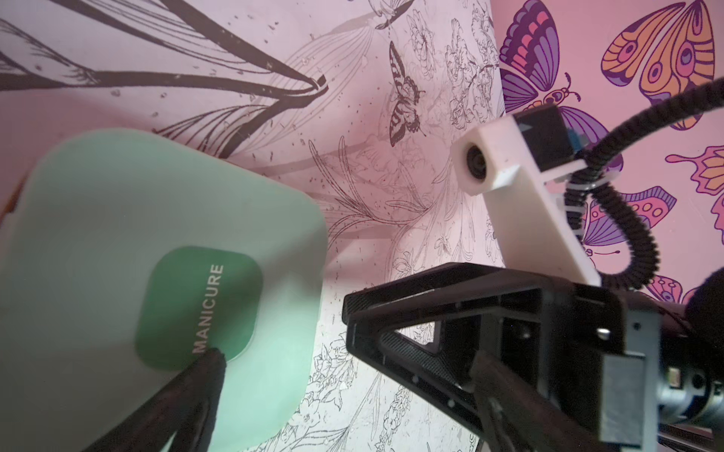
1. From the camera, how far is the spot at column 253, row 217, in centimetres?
10.7
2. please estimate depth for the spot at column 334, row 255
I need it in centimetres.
17.4
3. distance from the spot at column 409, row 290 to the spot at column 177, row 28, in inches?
6.5
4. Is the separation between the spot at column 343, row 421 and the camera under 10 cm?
No
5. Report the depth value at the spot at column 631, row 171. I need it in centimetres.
42.8
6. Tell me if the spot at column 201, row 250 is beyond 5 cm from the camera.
Yes
